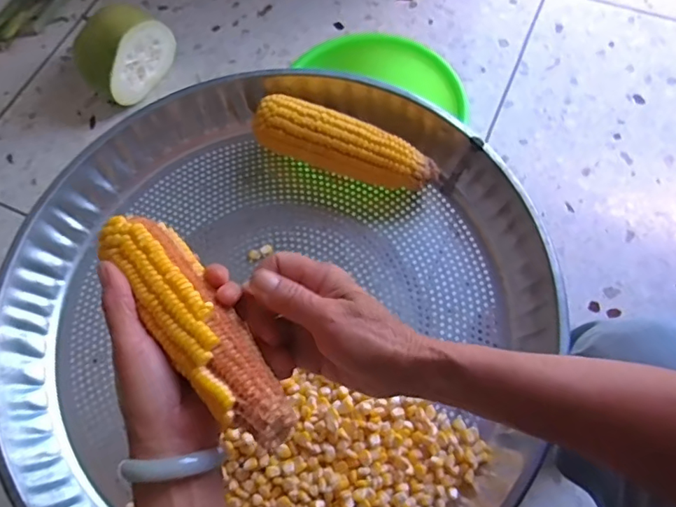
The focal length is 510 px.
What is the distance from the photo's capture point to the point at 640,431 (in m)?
0.29

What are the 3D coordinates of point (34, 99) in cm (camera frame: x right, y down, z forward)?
(-62.3, -31.5, 104.9)

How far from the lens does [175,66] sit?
3.590 ft

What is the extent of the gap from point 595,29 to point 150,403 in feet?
3.81

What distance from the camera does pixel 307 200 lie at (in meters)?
0.55

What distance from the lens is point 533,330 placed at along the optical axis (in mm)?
458

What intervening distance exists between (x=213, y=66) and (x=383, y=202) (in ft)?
2.34

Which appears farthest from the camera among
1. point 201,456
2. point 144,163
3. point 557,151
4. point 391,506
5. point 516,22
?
point 516,22

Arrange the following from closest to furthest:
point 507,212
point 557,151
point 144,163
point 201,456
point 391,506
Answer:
1. point 201,456
2. point 391,506
3. point 507,212
4. point 144,163
5. point 557,151

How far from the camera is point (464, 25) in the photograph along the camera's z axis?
1099 mm

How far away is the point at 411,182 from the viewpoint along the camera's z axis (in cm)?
51.3

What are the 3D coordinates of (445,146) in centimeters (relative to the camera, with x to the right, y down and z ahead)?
(11.5, -11.4, 54.6)

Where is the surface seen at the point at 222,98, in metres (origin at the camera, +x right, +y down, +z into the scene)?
(-0.128, -0.172, 0.566)

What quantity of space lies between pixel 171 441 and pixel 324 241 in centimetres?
27.3

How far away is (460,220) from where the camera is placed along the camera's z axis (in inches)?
21.03

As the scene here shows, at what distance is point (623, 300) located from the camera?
0.84m

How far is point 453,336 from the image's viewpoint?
487 mm

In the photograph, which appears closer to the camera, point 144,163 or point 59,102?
point 144,163

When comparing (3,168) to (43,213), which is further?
(3,168)

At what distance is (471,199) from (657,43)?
33.05 inches

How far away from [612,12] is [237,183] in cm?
100.0

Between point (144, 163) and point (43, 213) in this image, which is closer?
point (43, 213)

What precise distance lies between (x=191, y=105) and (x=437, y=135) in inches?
10.56
